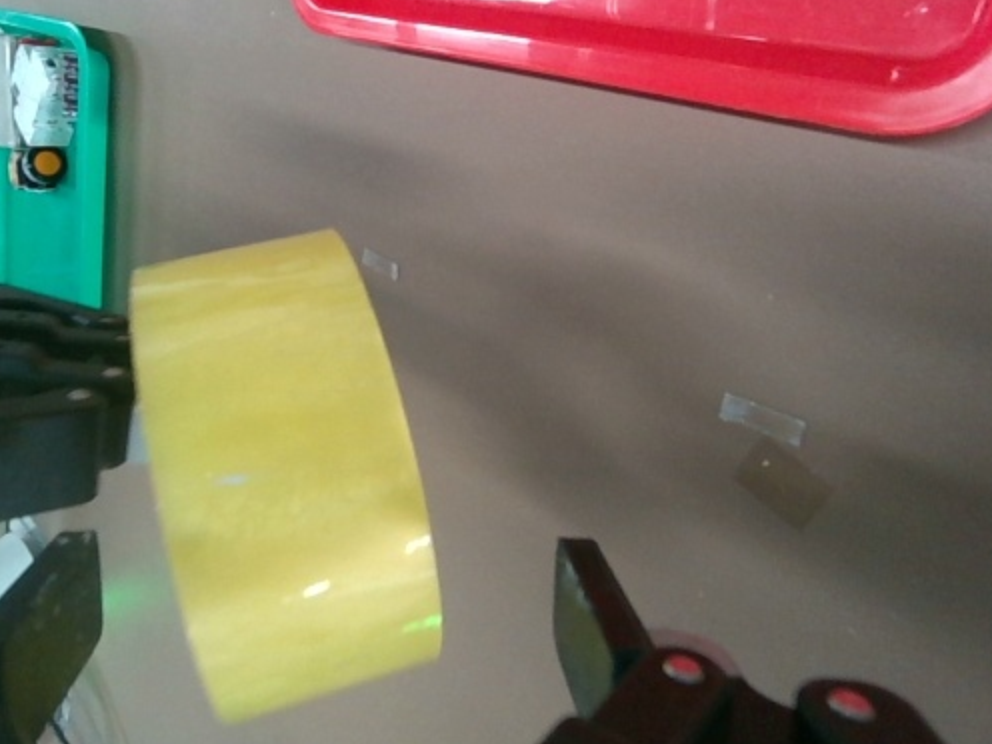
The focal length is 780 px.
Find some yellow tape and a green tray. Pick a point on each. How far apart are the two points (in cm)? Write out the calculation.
Yellow tape: at (295, 525), depth ≈ 16.9 cm
Green tray: at (37, 241), depth ≈ 76.3 cm
Gap in the image plane ≈ 33.7 cm
Depth gap = 76.3 - 16.9 = 59.4 cm
Straight-line distance = sqrt(gap in the image plane^2 + depth gap^2) = sqrt(33.7^2 + 59.4^2) = 68.3 cm
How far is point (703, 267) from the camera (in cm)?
30.5
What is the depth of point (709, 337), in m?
0.307
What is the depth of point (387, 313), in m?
0.434
